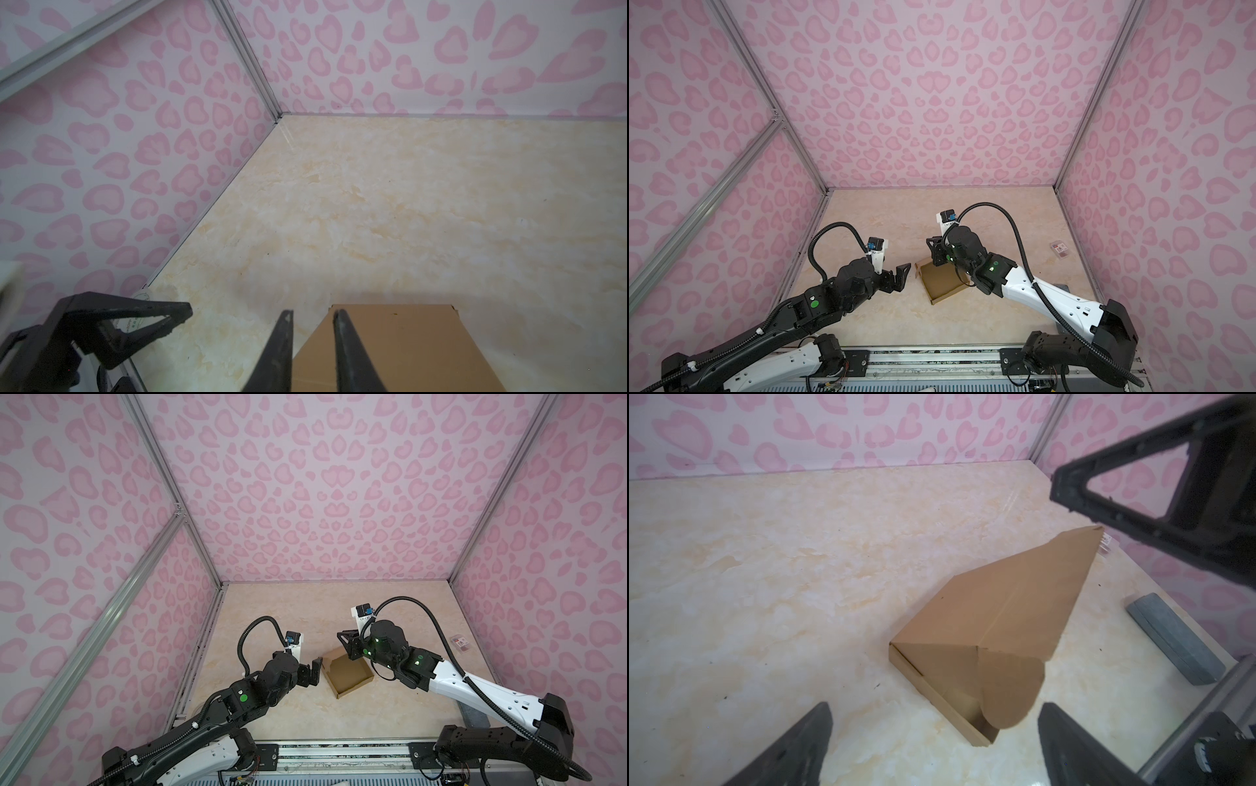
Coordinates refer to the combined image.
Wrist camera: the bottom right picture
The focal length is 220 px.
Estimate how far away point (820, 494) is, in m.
0.465
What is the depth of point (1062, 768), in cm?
8.0
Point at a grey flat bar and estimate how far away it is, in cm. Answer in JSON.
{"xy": [1175, 638], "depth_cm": 39.9}
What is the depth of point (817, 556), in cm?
38.1
